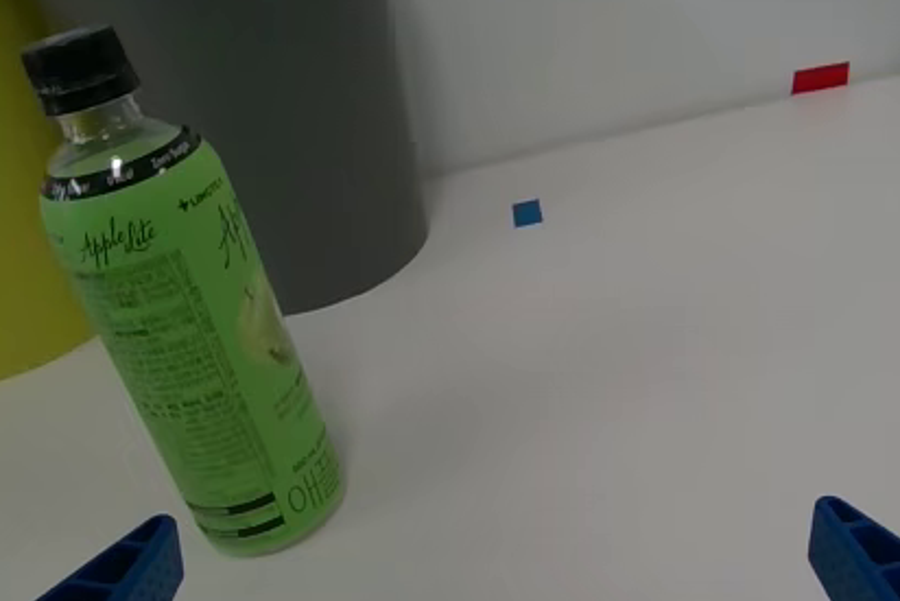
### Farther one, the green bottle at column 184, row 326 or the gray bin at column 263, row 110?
The gray bin

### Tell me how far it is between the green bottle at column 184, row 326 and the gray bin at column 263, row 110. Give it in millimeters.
193 mm

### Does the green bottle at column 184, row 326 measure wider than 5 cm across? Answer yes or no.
Yes

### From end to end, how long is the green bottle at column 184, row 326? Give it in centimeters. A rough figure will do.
21 cm

